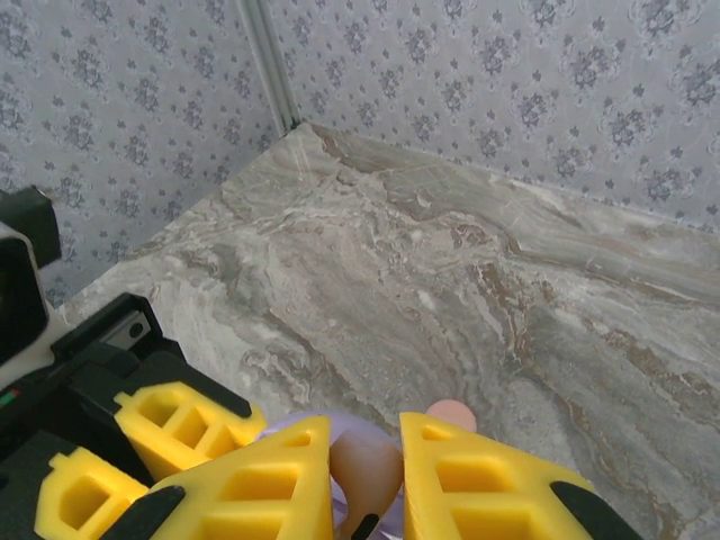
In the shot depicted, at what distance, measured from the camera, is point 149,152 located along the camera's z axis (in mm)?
693

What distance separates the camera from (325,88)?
2.567 ft

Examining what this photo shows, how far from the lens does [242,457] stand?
73 millimetres

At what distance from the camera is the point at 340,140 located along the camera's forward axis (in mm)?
791

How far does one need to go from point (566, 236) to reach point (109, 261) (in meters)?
0.683

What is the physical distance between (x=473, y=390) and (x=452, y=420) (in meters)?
0.048

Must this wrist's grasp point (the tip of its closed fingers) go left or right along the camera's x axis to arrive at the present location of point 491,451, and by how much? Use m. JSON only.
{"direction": "right", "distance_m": 0.020}

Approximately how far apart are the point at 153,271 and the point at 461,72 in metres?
0.517

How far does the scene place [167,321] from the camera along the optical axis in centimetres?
56.1

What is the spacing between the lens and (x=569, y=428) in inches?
15.62

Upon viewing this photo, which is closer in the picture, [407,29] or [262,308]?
[262,308]

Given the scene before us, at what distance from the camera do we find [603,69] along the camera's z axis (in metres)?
0.488

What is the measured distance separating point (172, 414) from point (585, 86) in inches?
22.15

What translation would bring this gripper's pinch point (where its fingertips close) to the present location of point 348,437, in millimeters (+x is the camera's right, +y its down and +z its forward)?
(-4, -1, -4)

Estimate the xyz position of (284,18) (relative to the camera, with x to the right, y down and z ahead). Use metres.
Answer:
(-0.132, -0.422, 0.734)

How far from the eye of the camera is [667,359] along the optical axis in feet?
1.393

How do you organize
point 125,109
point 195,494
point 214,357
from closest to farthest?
point 195,494, point 214,357, point 125,109

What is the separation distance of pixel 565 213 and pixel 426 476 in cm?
58.4

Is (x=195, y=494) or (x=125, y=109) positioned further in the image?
(x=125, y=109)

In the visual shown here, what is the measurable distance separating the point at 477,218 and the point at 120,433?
53.5 cm

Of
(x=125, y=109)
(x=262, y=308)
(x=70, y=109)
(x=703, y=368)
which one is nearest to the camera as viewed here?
(x=703, y=368)

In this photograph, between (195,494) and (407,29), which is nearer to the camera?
(195,494)

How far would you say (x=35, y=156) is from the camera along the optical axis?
0.574 metres

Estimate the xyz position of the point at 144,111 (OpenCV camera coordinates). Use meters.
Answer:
(-0.332, -0.240, 0.665)

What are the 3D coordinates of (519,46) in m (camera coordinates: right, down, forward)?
(0.191, -0.272, 0.531)

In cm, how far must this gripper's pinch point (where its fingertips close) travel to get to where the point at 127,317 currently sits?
10.8

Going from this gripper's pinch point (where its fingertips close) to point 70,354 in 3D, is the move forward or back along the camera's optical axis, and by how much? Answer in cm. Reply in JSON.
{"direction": "forward", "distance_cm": 4.9}
